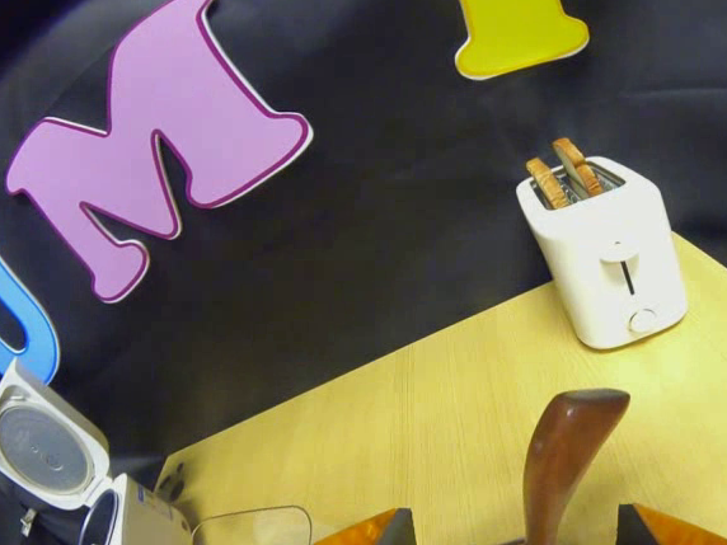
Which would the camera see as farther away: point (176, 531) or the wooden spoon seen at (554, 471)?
It's point (176, 531).
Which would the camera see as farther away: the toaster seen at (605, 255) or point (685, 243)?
It's point (685, 243).
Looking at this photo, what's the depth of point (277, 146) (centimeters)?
39.8cm, roughly.
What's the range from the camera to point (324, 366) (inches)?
Somewhere near 23.9in.
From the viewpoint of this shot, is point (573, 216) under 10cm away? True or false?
false
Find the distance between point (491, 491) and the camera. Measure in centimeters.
I'd say 29.6cm.
